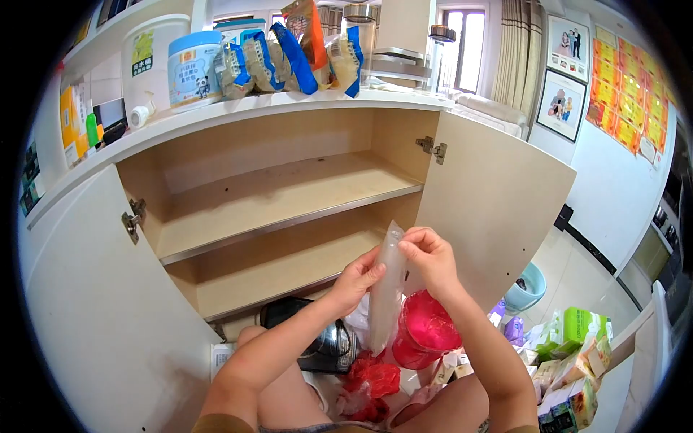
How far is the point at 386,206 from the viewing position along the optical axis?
0.947 meters

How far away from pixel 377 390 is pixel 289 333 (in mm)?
489

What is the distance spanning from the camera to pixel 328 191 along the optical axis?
57.6 centimetres

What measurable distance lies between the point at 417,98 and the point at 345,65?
19.9cm

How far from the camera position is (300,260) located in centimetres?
71.0

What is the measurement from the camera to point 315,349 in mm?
674

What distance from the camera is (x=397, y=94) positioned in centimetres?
38.7

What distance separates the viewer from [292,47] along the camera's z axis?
9.34 inches

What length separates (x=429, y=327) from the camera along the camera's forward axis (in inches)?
26.77

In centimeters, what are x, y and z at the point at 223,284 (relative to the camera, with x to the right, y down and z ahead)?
(-41.6, 18.4, 57.8)

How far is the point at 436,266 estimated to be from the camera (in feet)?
0.986

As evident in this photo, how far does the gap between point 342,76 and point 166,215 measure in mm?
546

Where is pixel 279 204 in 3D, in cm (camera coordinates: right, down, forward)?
(-18.6, -4.9, 50.0)

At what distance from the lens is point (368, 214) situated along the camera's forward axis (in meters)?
0.891

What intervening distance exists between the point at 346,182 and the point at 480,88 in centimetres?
239.8

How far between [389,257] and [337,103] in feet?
0.925

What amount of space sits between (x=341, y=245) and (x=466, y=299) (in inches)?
21.96

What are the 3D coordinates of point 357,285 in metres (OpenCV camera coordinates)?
(-0.002, 0.096, 0.343)
